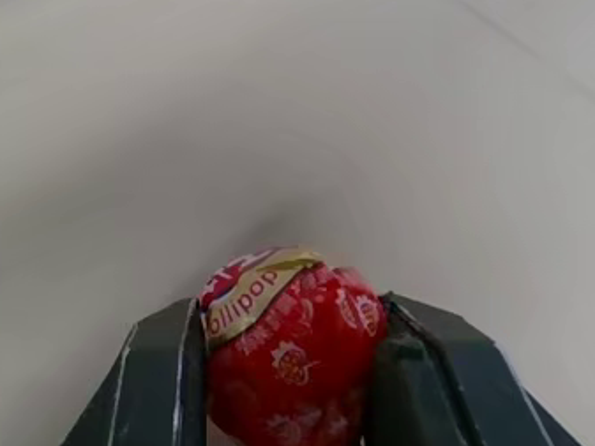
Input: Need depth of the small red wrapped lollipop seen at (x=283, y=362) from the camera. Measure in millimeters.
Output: around 81 millimeters
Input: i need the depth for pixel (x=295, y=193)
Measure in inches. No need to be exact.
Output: around 5 inches
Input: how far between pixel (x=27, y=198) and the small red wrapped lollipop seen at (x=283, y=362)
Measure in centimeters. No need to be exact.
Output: around 6 centimeters
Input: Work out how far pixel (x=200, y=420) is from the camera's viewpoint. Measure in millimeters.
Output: around 73 millimeters
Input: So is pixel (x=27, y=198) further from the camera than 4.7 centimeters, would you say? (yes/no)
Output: yes
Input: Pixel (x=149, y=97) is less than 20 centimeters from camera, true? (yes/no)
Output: yes
